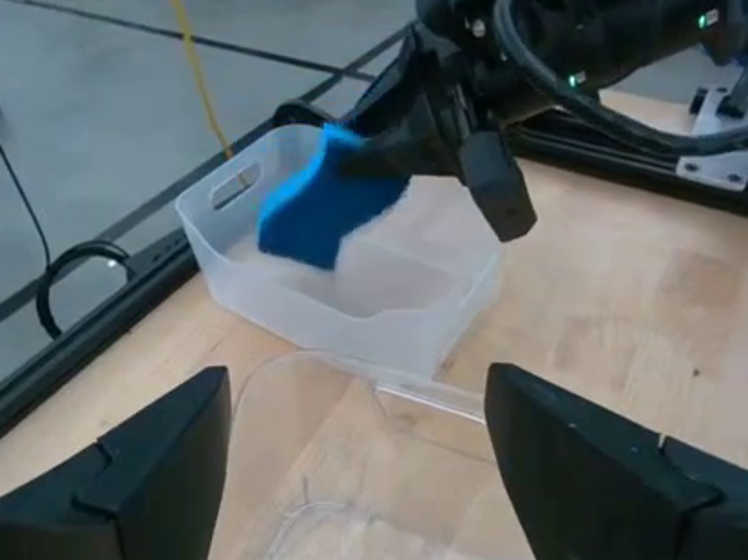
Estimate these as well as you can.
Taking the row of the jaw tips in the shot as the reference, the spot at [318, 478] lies below it.
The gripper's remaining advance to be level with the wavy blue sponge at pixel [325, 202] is 26 centimetres.
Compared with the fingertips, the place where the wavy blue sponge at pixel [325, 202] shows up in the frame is higher.
